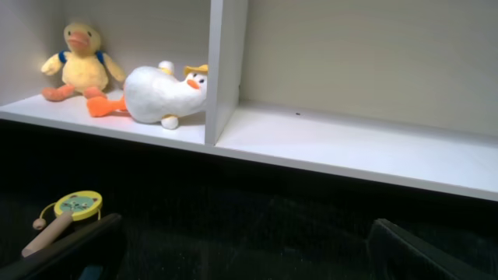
**Should someone push the duck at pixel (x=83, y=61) leftward, as the camera sees it, to bring it within the gripper's reach?**
no

**If a printer prints this photo starting from its bottom edge, which of the rattle or the duck gets printed first?**
the rattle

**Does dragging the duck rightward take it away from the middle of the image?**
no

